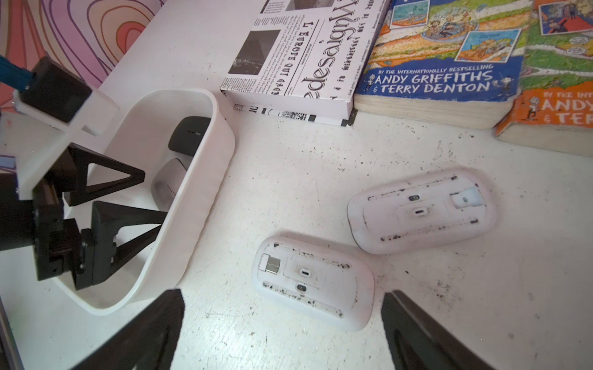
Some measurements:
**How long do you think the white plastic computer mouse seen at <311, 278> is? I need it in millimetres. A rough figure will do. Return JSON.**
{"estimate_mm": 110}

